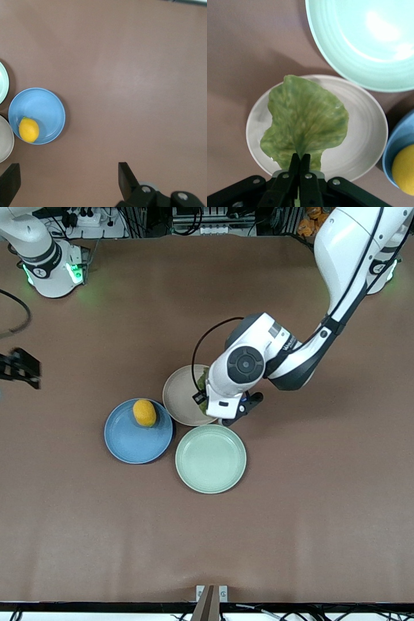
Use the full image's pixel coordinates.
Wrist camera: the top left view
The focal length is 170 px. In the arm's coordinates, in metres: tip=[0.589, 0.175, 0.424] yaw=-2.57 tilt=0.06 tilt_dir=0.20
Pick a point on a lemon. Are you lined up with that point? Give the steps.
Lemon: pixel (29, 129)
Going straight down, the gripper lands at: (83, 110)
Error right in the picture: about -0.174 m
Error up in the picture: about -0.052 m
Picture right, in the arm's axes = (cos(yaw), sin(yaw)) = (cos(-2.57), sin(-2.57)) = (-0.841, -0.541)
Picture up, in the arm's axes = (-sin(yaw), cos(yaw)) = (0.541, -0.841)
Move = error right * picture right + error up * picture up = -0.174 * (-0.841, -0.541) + (-0.052) * (0.541, -0.841) = (0.118, 0.138) m
Goal = tip + move = (0.589, 0.175) + (0.118, 0.138) = (0.707, 0.313) m
Distance to move = sqrt(0.118^2 + 0.138^2) = 0.182 m
Lined up (within 0.02 m)? 0.182 >= 0.02, so no
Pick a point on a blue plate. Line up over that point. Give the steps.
Blue plate: pixel (44, 105)
Going straight down, the gripper lands at: (83, 110)
Error right in the picture: about -0.138 m
Error up in the picture: about 0.016 m
Picture right, in the arm's axes = (cos(yaw), sin(yaw)) = (cos(-2.57), sin(-2.57)) = (-0.841, -0.541)
Picture up, in the arm's axes = (-sin(yaw), cos(yaw)) = (0.541, -0.841)
Move = error right * picture right + error up * picture up = -0.138 * (-0.841, -0.541) + 0.016 * (0.541, -0.841) = (0.125, 0.061) m
Goal = tip + move = (0.589, 0.175) + (0.125, 0.061) = (0.714, 0.236) m
Distance to move = sqrt(0.125^2 + 0.061^2) = 0.139 m
Lined up before moving (within 0.02 m)? 0.139 >= 0.02, so no
